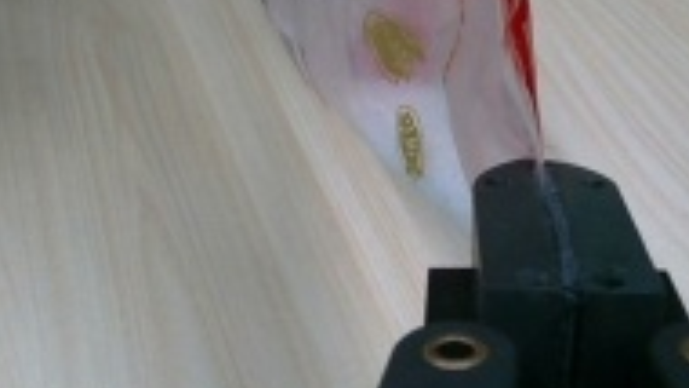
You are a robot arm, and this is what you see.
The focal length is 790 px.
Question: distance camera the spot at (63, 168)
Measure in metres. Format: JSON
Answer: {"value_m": 0.350}

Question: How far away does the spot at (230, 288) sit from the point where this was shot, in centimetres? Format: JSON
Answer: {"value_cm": 30.6}

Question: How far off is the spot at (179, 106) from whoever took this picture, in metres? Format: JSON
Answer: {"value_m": 0.363}

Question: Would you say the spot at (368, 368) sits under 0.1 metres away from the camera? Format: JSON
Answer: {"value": false}

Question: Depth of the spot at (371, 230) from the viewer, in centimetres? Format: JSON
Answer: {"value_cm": 31.3}

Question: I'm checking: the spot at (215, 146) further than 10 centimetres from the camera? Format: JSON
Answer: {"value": true}

